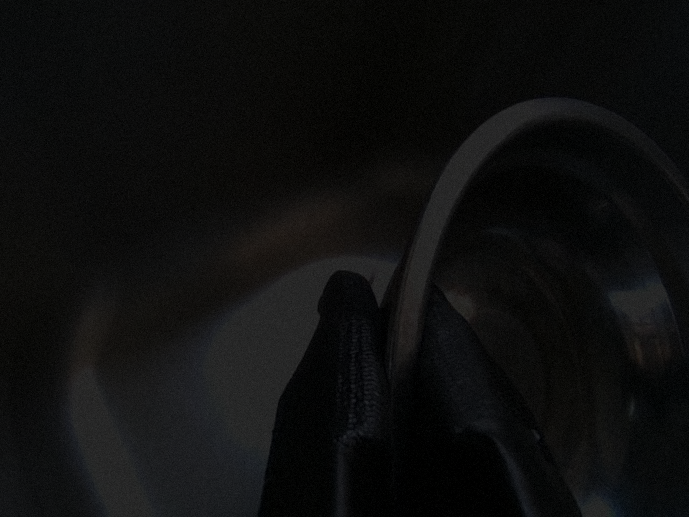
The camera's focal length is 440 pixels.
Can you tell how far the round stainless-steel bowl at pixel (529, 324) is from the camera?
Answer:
15.4cm, roughly.
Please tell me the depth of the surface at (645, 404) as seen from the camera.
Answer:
About 14.7cm from the camera.
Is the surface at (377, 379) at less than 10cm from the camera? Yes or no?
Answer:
yes
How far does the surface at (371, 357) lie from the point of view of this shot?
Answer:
6.6cm.
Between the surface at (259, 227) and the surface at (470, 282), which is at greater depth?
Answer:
Farther: the surface at (259, 227)
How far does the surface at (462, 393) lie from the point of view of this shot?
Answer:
Its depth is about 6.2cm.
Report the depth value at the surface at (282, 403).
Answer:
About 6.4cm from the camera.
